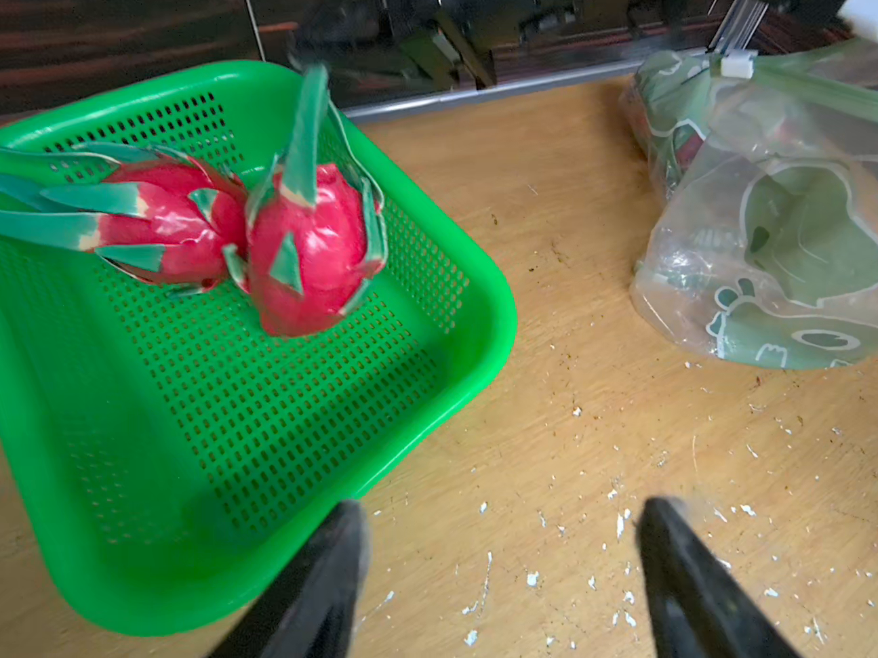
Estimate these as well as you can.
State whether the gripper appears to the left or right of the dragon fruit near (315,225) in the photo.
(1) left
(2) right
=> 2
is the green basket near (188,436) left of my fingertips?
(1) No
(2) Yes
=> 2
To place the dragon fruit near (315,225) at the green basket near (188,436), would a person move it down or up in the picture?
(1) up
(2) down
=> 2
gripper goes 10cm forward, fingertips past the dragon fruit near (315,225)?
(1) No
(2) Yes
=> 1
